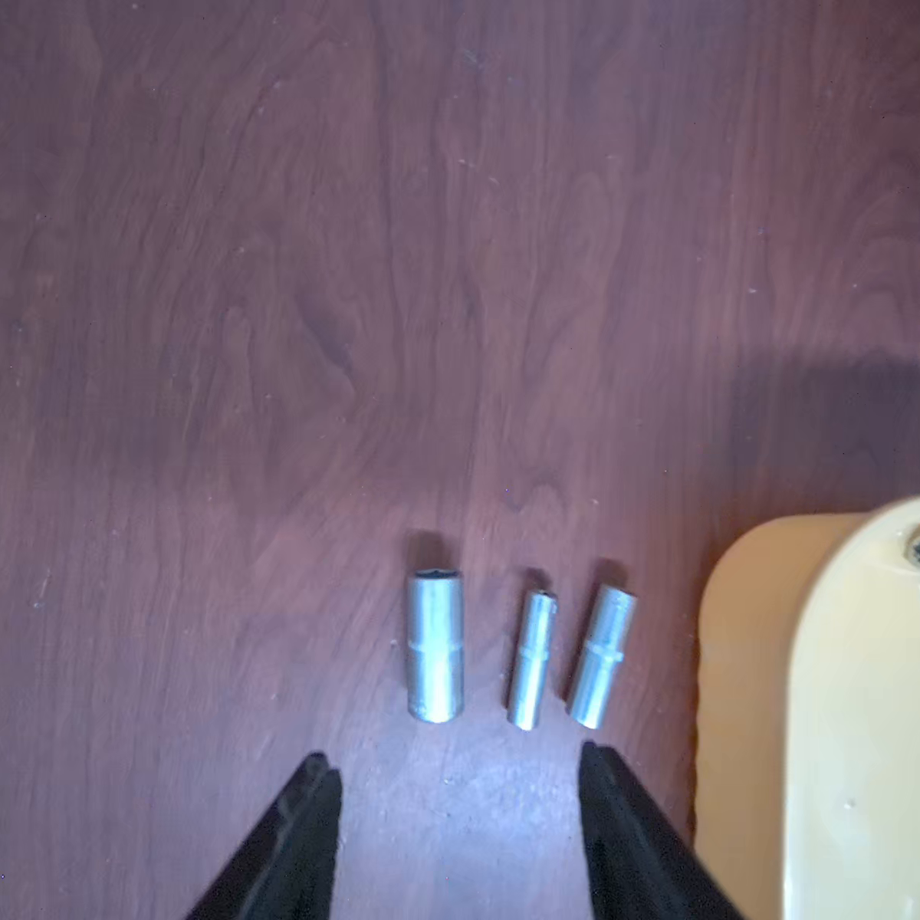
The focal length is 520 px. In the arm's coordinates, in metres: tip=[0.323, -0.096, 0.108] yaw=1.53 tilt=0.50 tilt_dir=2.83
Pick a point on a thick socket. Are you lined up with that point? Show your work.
Thick socket: at (438, 618)
Spot straight below the gripper: (434, 627)
Error right in the image ≈ 0.001 m
Error up in the image ≈ 0.003 m
Image right, in the arm's axes = (cos(yaw), sin(yaw)) = (cos(1.53), sin(1.53)) = (0.041, 0.999)
Image up, in the arm's axes = (-sin(yaw), cos(yaw)) = (-0.999, 0.041)
Move = error right × image right + error up × image up = 0.001 × (0.041, 0.999) + 0.003 × (-0.999, 0.041) = (-0.003, 0.001) m
New position = tip + move = (0.323, -0.096) + (-0.003, 0.001) = (0.320, -0.095) m
Distance to move = √((-0.003)² + 0.001²) = 0.003 m
Lined up (within 0.02 m)? 0.003 < 0.02, so yes
